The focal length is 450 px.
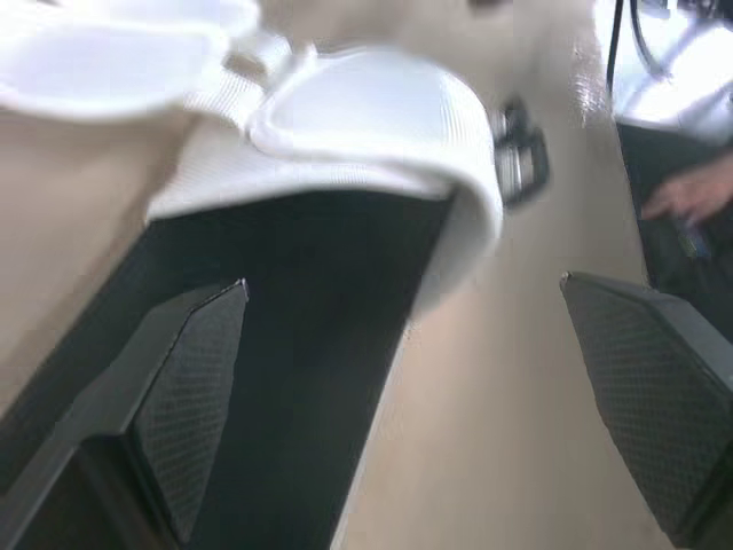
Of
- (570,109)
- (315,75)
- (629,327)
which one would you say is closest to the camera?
(629,327)

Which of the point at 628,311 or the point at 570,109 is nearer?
the point at 628,311

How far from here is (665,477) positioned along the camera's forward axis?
67mm

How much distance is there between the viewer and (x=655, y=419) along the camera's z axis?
0.07 meters

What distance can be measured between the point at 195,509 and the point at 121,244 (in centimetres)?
11.7

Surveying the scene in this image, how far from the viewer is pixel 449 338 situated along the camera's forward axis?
17.6 cm

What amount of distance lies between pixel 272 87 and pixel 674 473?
0.481 feet

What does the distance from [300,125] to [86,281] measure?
0.288ft

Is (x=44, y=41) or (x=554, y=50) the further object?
(x=554, y=50)

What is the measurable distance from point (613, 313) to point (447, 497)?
89 millimetres

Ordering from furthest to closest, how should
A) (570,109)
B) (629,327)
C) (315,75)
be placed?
(570,109)
(315,75)
(629,327)

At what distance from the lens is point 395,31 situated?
1.039 feet

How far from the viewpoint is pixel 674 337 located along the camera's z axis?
0.07 meters

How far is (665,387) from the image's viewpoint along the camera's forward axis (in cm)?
6.7

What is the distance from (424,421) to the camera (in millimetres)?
152

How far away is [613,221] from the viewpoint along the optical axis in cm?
26.0

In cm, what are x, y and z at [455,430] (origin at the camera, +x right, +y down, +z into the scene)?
(2.9, 5.4, 15.4)

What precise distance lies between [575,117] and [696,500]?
314 mm

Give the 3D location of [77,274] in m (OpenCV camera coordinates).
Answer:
(-0.097, 0.001, 0.148)

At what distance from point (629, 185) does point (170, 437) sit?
0.31 metres

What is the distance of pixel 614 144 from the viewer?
1.041ft

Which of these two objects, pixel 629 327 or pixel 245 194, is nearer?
pixel 629 327

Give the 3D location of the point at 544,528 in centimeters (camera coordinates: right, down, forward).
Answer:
(5.6, 8.3, 14.4)
